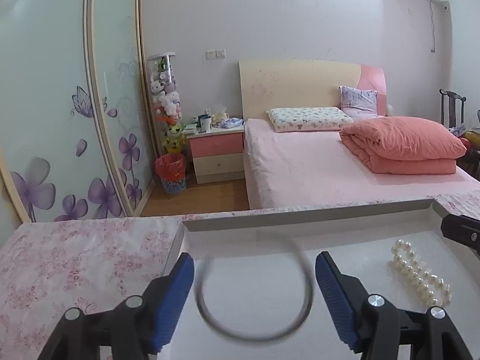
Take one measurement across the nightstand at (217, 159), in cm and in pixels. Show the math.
Real size ≈ 45.3 cm
Edges: (214, 128), (220, 181)
Size in the image = √((220 − 214)² + (181 − 128)²) = 53 px
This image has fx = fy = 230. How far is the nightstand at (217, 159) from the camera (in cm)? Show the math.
Distance from the camera = focal length × real size ÷ size in the image = 230 × 45.3 ÷ 53 = 196.6 cm
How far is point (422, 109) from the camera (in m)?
2.070
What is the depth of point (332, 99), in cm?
192.0
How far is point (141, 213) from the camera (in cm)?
161.0
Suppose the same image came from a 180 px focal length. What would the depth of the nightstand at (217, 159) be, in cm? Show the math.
Distance from the camera = focal length × real size ÷ size in the image = 180 × 45.3 ÷ 53 = 153.8 cm
